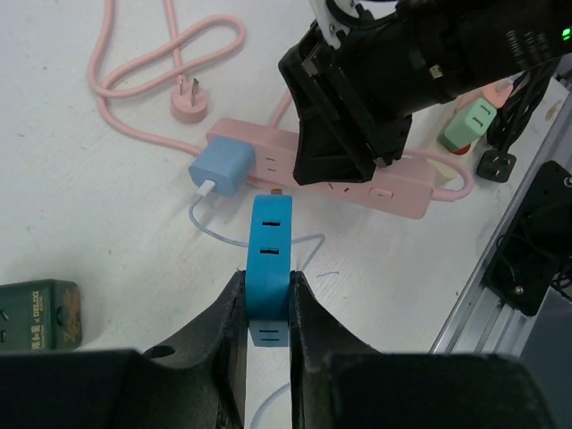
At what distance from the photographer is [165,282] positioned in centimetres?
31.9

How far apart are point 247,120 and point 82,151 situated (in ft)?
0.535

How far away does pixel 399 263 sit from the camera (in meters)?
0.377

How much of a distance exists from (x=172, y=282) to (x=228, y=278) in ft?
0.168

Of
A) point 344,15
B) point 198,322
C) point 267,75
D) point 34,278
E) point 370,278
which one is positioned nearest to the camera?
point 198,322

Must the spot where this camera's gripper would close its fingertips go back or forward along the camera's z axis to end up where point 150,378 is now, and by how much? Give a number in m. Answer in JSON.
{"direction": "back", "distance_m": 0.110}

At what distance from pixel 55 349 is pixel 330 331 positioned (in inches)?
9.73

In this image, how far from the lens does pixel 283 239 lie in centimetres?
13.4

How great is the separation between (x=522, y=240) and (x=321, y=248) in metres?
0.243

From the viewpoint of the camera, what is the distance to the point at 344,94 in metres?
0.203

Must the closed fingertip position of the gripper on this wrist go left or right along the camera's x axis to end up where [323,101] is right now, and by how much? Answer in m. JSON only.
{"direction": "right", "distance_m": 0.028}

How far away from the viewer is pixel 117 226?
12.60 inches

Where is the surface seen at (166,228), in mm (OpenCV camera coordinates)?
(-119, 10, 330)

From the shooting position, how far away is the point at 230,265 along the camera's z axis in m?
0.335

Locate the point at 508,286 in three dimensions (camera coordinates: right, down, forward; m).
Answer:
(0.243, 0.078, 0.388)

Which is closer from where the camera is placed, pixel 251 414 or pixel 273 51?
pixel 251 414

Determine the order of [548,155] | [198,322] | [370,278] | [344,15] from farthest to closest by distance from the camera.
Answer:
1. [548,155]
2. [370,278]
3. [344,15]
4. [198,322]

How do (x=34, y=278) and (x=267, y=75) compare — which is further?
(x=267, y=75)

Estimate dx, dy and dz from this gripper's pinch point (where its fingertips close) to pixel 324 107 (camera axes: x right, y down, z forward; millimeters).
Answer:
(28, -91, 64)

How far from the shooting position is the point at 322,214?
369 mm

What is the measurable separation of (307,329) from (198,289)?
259 mm

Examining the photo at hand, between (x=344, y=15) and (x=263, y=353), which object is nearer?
(x=344, y=15)

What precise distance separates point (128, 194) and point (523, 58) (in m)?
0.317

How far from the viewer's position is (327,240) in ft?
1.192

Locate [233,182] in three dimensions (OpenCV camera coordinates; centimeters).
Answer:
(-4.7, -2.8, 28.2)

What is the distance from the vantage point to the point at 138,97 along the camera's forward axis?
353 millimetres

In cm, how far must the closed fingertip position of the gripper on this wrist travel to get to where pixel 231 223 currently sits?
20.4
